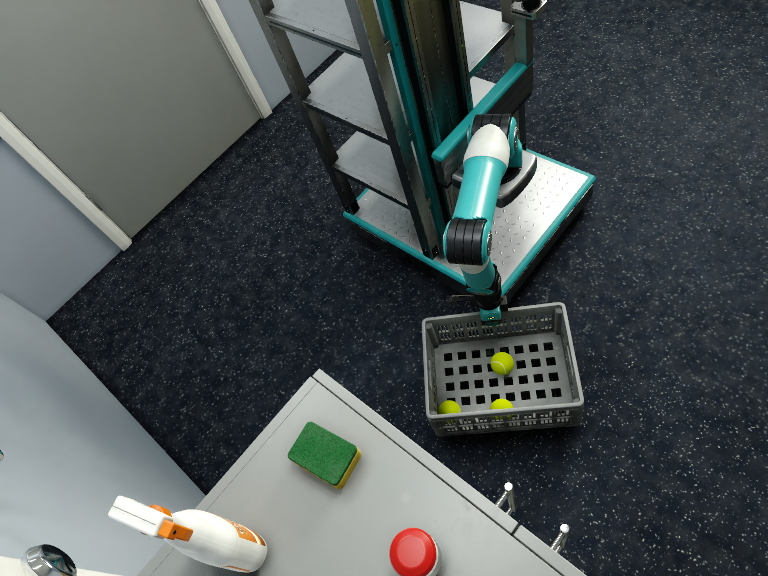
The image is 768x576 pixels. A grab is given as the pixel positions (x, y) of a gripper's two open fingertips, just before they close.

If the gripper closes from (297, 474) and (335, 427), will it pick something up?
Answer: Yes

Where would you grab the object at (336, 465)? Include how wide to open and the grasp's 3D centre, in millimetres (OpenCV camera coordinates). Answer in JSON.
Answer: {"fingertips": [[311, 482], [341, 431]], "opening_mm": 86, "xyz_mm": [-88, 258, 883]}

